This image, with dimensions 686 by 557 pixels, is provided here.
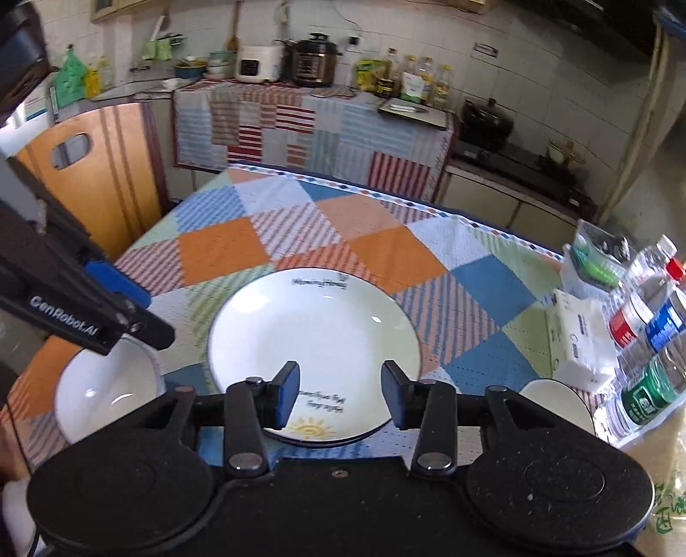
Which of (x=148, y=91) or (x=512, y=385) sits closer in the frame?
(x=512, y=385)

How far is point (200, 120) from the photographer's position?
132.5cm

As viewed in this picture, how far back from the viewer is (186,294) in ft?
1.277

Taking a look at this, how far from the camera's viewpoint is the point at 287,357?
317 mm

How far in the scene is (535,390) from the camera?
0.281m

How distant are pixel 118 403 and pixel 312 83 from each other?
1535 millimetres

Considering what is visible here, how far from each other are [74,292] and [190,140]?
1697 mm

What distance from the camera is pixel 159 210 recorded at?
2.145 ft

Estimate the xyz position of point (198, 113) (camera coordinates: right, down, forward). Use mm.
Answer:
(-703, -925, 1299)

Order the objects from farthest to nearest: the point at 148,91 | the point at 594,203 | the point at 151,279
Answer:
the point at 148,91 → the point at 594,203 → the point at 151,279

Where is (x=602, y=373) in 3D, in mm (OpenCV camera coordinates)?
(350, 100, 311)

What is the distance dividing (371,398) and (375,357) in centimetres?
4.9

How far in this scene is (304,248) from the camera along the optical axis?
0.478 metres

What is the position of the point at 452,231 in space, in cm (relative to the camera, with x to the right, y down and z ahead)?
(21.1, -12.5, 56.3)

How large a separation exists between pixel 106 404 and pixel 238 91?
1.433 m

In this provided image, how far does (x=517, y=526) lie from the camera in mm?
36

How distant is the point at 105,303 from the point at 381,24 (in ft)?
5.671

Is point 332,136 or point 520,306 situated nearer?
point 520,306

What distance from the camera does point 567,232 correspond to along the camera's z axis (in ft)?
3.819

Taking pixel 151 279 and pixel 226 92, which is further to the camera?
pixel 226 92

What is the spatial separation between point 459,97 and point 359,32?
60.4 centimetres

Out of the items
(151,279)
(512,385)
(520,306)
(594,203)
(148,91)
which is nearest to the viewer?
(512,385)

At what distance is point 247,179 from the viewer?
0.609 meters
